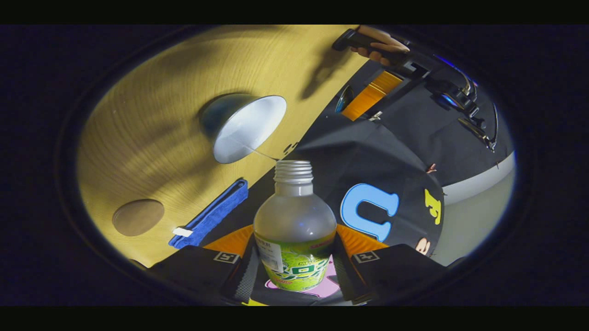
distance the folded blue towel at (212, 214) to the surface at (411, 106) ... 103.8 centimetres
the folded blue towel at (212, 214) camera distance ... 29.3 centimetres
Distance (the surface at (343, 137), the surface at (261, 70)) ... 54.3 centimetres
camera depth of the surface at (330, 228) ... 9.1 centimetres
